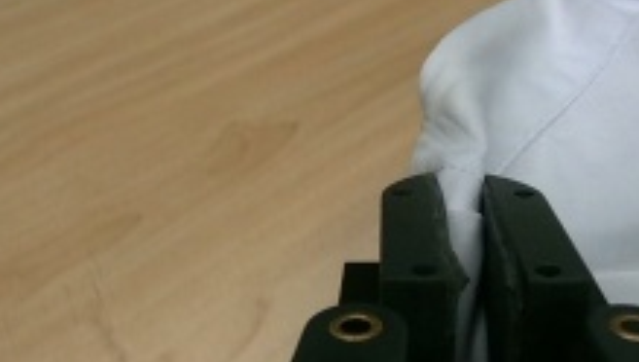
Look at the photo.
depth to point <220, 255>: 221 mm
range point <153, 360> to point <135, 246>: 45 mm
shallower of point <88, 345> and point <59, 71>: point <88, 345>
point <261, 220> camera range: 227 mm
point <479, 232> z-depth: 96 mm
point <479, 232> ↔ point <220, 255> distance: 139 mm
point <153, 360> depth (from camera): 200 mm
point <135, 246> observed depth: 229 mm
